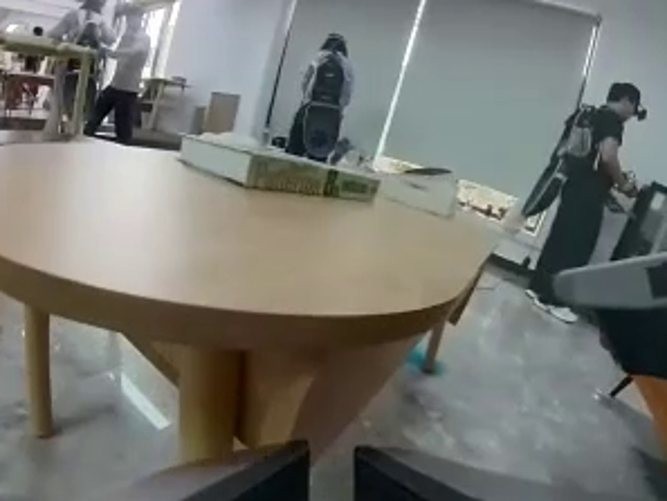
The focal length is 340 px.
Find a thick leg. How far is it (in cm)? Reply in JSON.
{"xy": [207, 374], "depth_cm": 17.5}
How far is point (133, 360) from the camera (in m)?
0.680
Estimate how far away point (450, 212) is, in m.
0.648
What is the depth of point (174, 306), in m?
0.103
